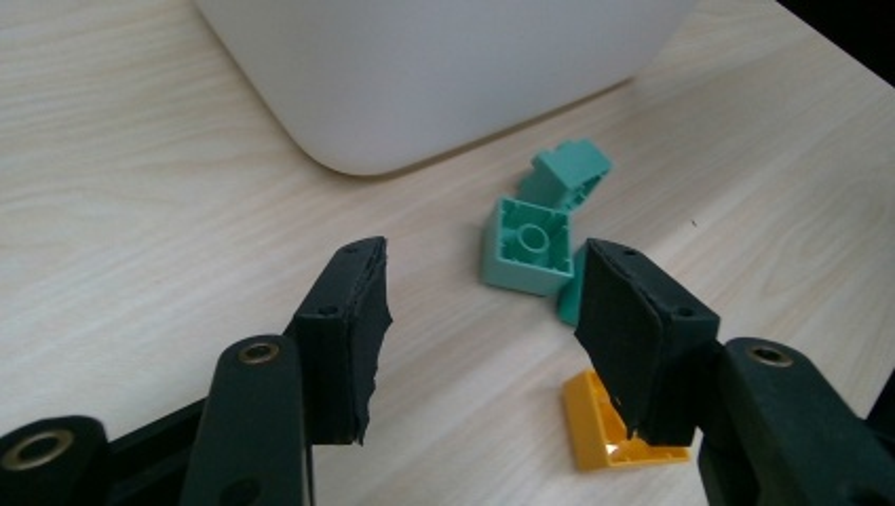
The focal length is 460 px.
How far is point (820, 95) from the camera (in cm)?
36.5
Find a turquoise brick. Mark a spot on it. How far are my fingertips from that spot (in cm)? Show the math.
Where the fingertips would meet: at (488, 279), depth ≈ 11.2 cm
Turquoise brick: at (526, 245), depth ≈ 18.1 cm
Ahead = object depth - fingertip depth = 18.1 - 11.2 = 6.9 cm
Right of the fingertips ≈ 2.2 cm
Down from the fingertips ≈ -0.9 cm
Straight-line distance = √(ahead² + right² + down²) = √(6.9² + 2.2² + (-0.9)²) = 7.3 cm
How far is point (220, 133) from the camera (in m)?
0.197
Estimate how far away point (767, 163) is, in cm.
29.6
